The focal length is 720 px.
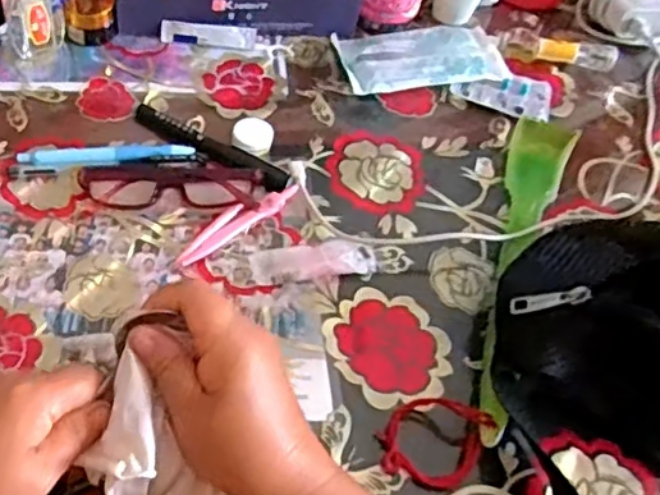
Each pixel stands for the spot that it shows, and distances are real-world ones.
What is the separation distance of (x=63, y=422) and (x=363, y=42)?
426 mm

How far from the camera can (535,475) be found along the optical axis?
448 mm

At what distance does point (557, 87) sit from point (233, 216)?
31.5cm

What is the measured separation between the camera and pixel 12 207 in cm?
48.2

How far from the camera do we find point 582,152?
2.002ft

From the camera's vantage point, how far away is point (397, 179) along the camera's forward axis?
56.0cm

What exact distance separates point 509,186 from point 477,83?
0.356 ft

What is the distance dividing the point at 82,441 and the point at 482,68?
1.494 ft

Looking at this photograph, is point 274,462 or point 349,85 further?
point 349,85

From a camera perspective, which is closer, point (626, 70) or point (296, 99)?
point (296, 99)

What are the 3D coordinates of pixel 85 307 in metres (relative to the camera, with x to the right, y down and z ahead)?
(-0.159, 0.040, 0.449)

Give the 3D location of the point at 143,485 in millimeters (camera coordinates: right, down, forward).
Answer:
(-93, 117, 354)

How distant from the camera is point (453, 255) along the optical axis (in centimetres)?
52.7

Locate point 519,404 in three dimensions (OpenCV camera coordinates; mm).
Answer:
(105, 89, 458)

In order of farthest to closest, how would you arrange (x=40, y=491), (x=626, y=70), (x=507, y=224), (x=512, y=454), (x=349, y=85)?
(x=626, y=70) → (x=349, y=85) → (x=507, y=224) → (x=512, y=454) → (x=40, y=491)

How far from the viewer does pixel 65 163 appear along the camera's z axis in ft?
1.66

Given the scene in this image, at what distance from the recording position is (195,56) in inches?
23.78

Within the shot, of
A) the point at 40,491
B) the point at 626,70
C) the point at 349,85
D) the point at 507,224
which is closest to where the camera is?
the point at 40,491

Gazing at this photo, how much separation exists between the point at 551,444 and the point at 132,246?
0.28 meters

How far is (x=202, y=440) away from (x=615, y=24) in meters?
0.54

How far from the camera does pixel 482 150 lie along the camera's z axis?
0.59 meters

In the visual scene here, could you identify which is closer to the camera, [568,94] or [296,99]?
[296,99]

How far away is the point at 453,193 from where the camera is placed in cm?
56.4
